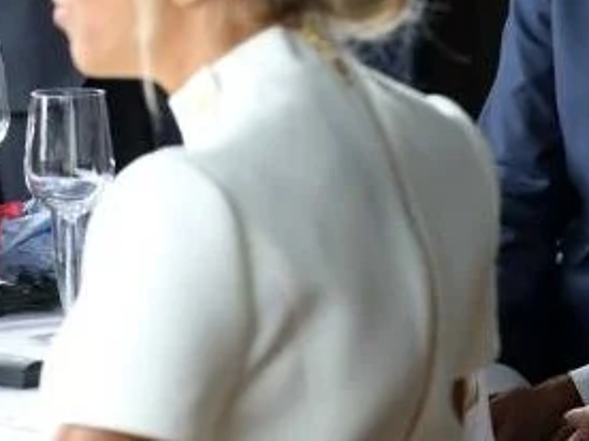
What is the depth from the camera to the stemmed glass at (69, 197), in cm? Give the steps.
Opposite edges: (38, 89), (67, 311)
Real span parallel to the image plane ~ 23.3 cm
Apparent span = sqrt((67 - 38)**2 + (311 - 89)**2) = 224 px
Focal length ~ 4840 px
Depth = focal length * real span / apparent span = 4840 * 23.3 / 224 = 503.4 cm
